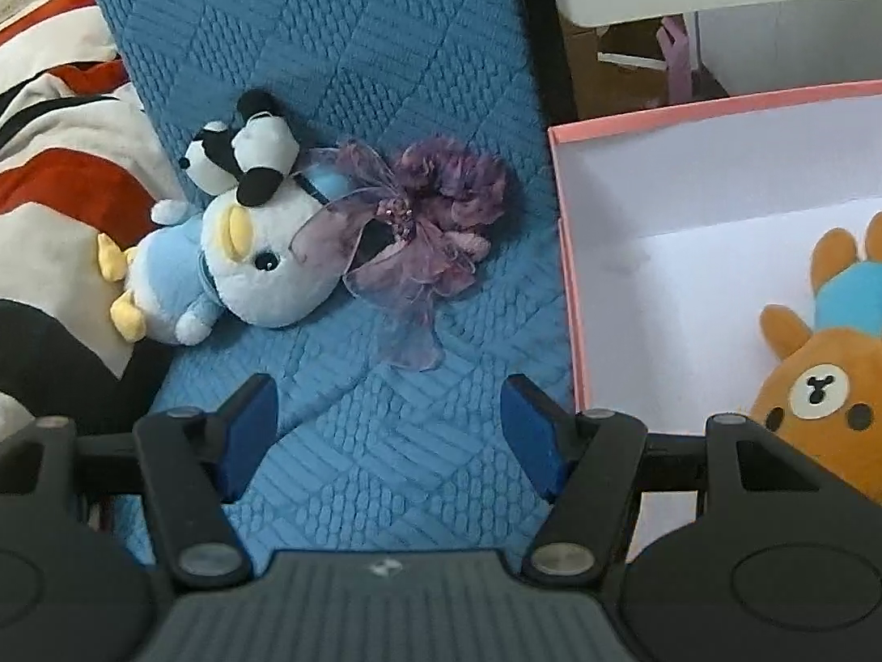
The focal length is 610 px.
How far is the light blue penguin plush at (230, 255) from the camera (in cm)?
51.5
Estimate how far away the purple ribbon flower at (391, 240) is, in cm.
48.9
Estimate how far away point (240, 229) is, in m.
0.47
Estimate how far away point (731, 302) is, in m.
0.39
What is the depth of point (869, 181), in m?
0.38
